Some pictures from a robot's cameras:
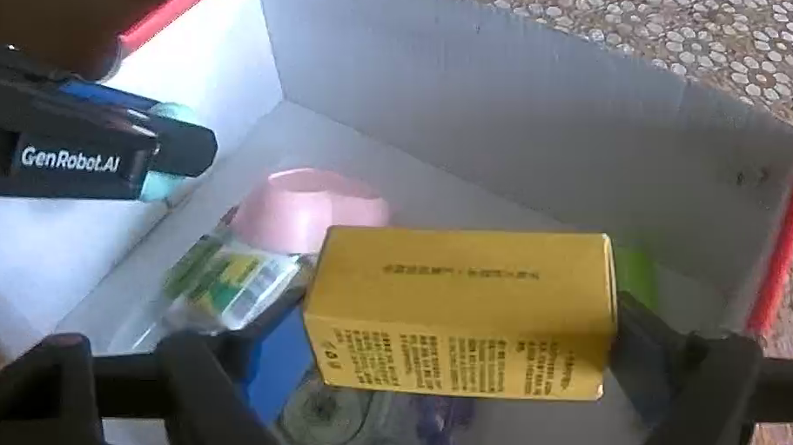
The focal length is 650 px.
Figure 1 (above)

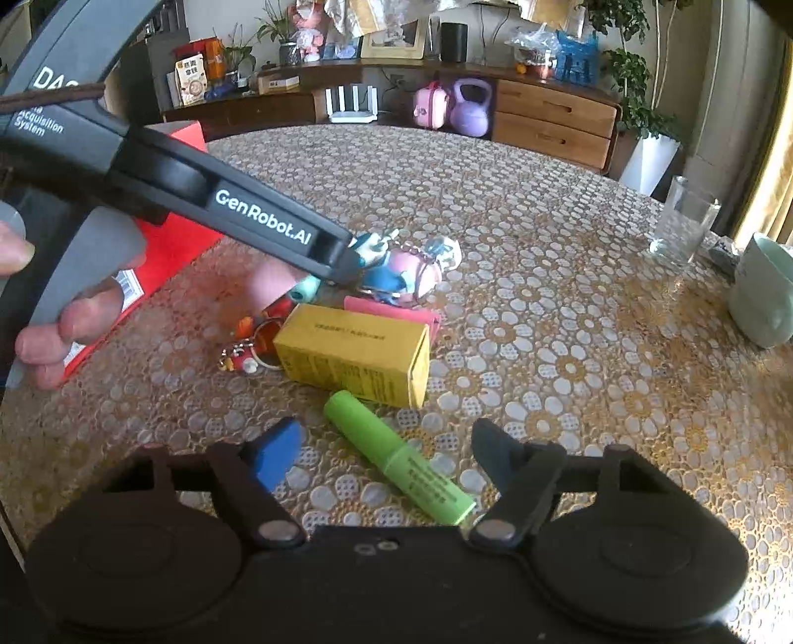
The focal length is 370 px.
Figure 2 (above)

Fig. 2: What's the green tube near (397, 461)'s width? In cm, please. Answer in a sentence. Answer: The real-world width of the green tube near (397, 461) is close to 1.7 cm.
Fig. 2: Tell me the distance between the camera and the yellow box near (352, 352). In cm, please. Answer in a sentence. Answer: The distance from the camera to the yellow box near (352, 352) is 16.0 cm.
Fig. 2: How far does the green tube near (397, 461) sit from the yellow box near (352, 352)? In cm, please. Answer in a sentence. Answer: The actual distance between the yellow box near (352, 352) and the green tube near (397, 461) is close to 5.0 cm.
